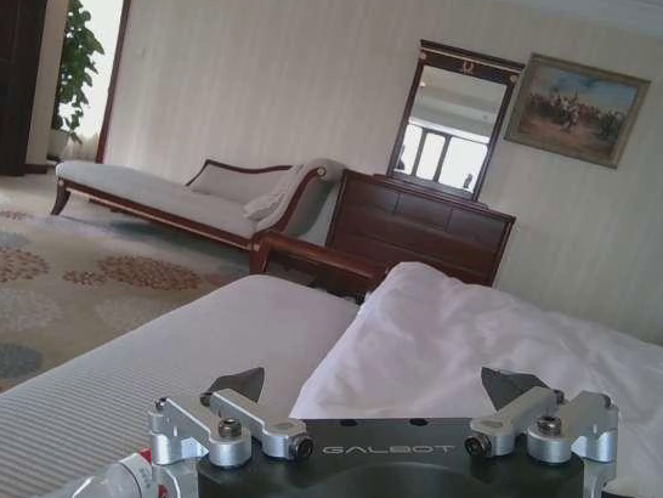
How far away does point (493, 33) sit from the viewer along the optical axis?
3.356 metres

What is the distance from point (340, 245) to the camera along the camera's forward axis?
329.1 cm

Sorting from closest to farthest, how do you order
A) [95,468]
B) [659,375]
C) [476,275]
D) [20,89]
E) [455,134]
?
[95,468] < [659,375] < [476,275] < [455,134] < [20,89]

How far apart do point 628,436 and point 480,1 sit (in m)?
3.389

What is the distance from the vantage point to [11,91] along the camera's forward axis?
399.3cm

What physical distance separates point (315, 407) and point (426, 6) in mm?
3542

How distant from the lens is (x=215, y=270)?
309.8cm

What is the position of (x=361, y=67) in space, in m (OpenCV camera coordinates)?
(0.223, -1.336, 3.570)

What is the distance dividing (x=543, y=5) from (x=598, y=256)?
70.45 inches

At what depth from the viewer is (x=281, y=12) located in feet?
11.955

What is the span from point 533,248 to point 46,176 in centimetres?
428.2

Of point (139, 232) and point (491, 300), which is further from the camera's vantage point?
point (139, 232)

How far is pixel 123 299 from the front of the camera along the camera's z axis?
2.288 m

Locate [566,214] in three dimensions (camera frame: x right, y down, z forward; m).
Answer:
(1.690, -0.248, 3.383)

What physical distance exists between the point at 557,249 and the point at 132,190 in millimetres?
2994

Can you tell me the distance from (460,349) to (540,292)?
2880 millimetres

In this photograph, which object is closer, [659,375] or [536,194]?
[659,375]

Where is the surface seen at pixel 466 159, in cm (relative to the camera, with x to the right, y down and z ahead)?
(98.3, -64.4, 345.8)

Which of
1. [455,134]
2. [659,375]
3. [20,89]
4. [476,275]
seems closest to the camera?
[659,375]

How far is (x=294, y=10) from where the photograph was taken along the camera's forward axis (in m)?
3.621

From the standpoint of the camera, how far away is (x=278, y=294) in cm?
153.9

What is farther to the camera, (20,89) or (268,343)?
(20,89)

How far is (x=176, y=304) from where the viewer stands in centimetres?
239.5
